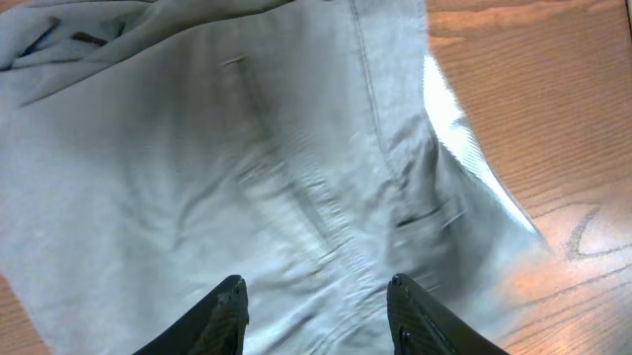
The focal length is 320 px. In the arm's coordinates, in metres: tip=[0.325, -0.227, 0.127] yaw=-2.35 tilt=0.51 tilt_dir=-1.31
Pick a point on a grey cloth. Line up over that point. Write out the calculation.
Grey cloth: pixel (238, 139)
Spot straight below the gripper: (264, 222)
Offset right in the image ≈ -0.019 m
Offset up in the image ≈ 0.057 m
Image right, in the arm's axes = (cos(yaw), sin(yaw)) = (cos(-2.35), sin(-2.35)) = (-0.703, -0.711)
Image up, in the arm's axes = (-sin(yaw), cos(yaw)) = (0.711, -0.703)
Move = offset right * image right + offset up * image up = -0.019 * (-0.703, -0.711) + 0.057 * (0.711, -0.703) = (0.054, -0.027) m
Target = tip + move = (0.325, -0.227) + (0.054, -0.027) = (0.379, -0.254) m
Distance to move = sqrt(0.054^2 + (-0.027)^2) = 0.060 m
Lined up already (within 0.02 m)? 0.060 >= 0.02, so no
